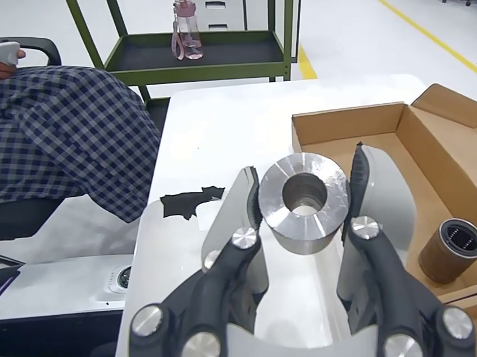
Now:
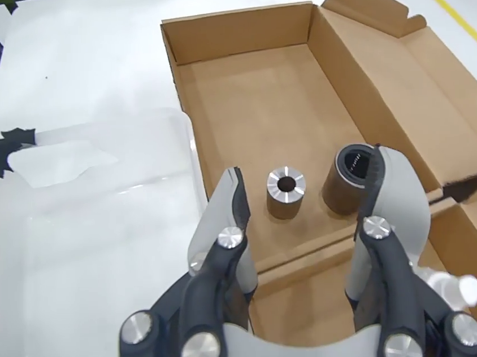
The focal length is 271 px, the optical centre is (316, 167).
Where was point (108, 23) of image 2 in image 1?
[243, 111]
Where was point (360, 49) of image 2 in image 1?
[447, 140]
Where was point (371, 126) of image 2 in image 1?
[459, 204]
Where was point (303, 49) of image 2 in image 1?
[392, 137]
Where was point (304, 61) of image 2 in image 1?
[394, 146]
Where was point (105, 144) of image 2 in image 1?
hidden
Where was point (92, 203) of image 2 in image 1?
hidden
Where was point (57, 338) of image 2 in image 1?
out of view
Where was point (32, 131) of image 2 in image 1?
[223, 189]
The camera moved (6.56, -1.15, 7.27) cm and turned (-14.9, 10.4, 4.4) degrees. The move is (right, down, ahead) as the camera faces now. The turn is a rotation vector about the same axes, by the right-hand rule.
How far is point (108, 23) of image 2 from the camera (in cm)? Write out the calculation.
Same point in image 1: (243, 111)
Lens distortion: too large to triangulate
Estimated depth ≈ 40.6 cm
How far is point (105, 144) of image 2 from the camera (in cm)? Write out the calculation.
Same point in image 1: hidden, so can't triangulate
Estimated depth ≈ 23.1 cm
